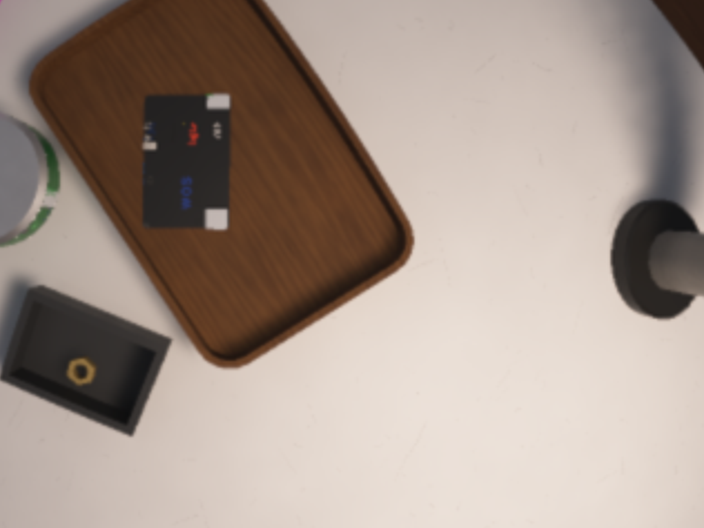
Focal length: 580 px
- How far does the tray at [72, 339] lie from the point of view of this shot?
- roughly 338 mm
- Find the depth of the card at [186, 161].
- roughly 348 mm
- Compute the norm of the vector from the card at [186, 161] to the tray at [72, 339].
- roughly 135 mm
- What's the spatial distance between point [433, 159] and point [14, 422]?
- roughly 334 mm
